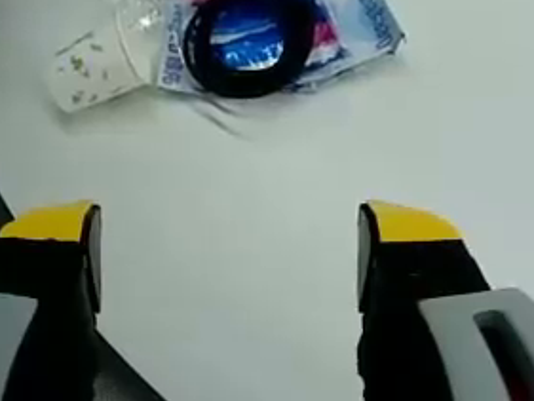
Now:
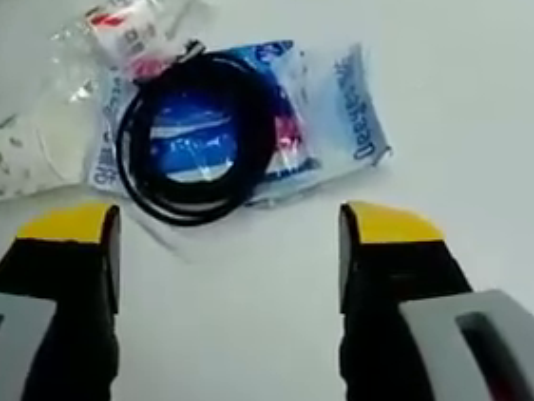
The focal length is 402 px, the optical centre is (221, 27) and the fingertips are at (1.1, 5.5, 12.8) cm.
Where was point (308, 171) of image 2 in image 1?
[341, 59]
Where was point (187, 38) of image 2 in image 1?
out of view
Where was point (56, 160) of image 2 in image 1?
[134, 61]
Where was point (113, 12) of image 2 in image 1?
out of view
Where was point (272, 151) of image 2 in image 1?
[310, 48]
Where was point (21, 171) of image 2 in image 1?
[101, 74]
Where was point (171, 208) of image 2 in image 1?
[229, 95]
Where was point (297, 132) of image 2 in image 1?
[331, 31]
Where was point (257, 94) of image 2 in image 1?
[298, 2]
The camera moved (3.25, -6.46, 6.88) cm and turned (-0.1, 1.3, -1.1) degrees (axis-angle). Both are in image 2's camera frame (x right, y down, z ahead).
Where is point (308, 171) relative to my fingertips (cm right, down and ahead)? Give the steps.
Match in image 1: (341, 59)
Lens distortion: too large to triangulate
Depth ≈ 23.8 cm
Right of the camera ≈ 5.5 cm
Down from the camera ≈ 9.2 cm
From the fingertips = (right, down, depth) - fingertips = (5.5, 9.2, 23.8) - (1.1, 5.5, 12.8) = (4.4, 3.7, 11.0) cm
Between the fingers? no
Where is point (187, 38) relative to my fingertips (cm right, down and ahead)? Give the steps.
Match in image 1: out of view, so can't triangulate
Depth ≈ 36.7 cm
Right of the camera = (x - centre x) × depth / focal length = (187 - 221) × 36.7 / 402 = -3.1 cm
Down from the camera = (y - centre y) × depth / focal length = (38 - 27) × 36.7 / 402 = 1.0 cm
From the fingertips = (right, down, depth) - fingertips = (-3.1, 1.0, 36.7) - (1.1, 5.5, 12.8) = (-4.2, -4.5, 23.9) cm
Between the fingers? no
